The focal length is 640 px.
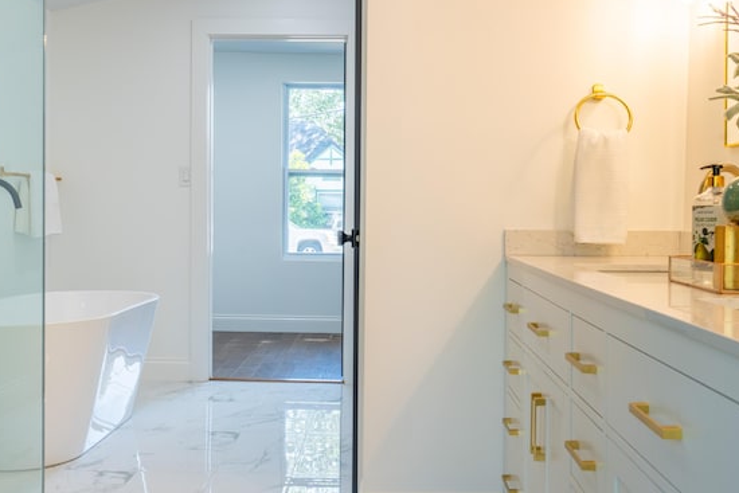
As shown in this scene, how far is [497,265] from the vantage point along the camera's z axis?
200 centimetres

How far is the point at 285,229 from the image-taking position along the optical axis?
5334 millimetres

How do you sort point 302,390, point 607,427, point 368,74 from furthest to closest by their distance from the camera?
point 302,390 > point 368,74 > point 607,427

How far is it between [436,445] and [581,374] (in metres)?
0.86

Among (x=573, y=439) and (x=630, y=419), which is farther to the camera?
(x=573, y=439)

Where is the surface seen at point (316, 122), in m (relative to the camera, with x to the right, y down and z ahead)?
(-0.44, -1.03, 5.34)

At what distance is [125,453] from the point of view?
266cm

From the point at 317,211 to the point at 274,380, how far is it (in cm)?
188

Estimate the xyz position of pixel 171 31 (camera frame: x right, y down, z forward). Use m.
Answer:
(-1.15, -1.25, 3.72)

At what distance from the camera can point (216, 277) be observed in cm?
537

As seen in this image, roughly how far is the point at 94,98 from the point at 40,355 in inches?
86.0

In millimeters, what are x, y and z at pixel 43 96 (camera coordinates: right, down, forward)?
(-1008, -466, 1980)

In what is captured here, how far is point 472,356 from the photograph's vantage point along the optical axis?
6.61 feet

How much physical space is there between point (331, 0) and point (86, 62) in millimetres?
1473

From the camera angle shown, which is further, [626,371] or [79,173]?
[79,173]

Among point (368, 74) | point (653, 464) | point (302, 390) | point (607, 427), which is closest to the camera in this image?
point (653, 464)

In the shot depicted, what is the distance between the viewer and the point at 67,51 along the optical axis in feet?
12.2

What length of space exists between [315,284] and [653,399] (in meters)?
4.46

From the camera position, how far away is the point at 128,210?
3768 mm

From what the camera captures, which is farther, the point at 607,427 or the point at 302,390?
the point at 302,390

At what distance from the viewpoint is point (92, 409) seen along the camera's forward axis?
2610mm

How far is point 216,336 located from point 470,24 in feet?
12.6

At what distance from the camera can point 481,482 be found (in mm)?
2009
